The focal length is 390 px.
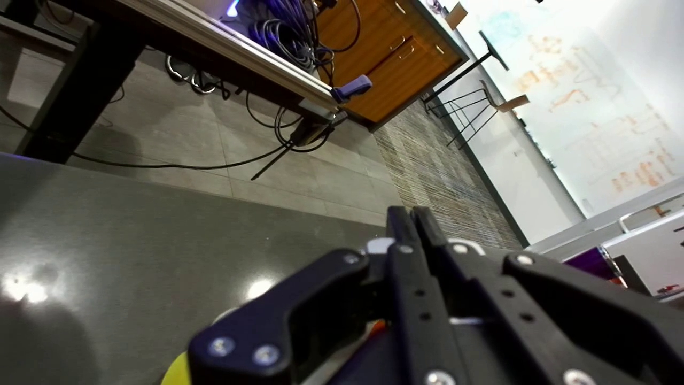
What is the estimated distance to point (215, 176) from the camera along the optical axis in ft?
5.084

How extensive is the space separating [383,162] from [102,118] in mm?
2068

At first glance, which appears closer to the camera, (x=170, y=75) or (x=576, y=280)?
(x=576, y=280)

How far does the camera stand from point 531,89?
4.753 m

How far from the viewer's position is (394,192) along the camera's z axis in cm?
289.2

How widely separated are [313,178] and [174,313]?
1888 mm

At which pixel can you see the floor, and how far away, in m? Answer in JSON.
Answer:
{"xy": [282, 181], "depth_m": 1.889}

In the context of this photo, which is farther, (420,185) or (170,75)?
(420,185)

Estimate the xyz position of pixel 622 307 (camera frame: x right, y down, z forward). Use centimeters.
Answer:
(6.7, 2.8, 9.5)

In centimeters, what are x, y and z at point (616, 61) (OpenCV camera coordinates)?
(300.5, -144.2, 430.7)

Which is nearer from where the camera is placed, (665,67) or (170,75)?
(170,75)

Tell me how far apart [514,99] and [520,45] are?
669mm

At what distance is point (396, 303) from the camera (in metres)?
0.091

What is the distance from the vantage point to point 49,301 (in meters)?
0.193

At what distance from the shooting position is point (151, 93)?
1.505 metres

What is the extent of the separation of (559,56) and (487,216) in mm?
2034

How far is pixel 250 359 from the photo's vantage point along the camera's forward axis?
7.8 cm

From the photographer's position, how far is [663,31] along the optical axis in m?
4.073
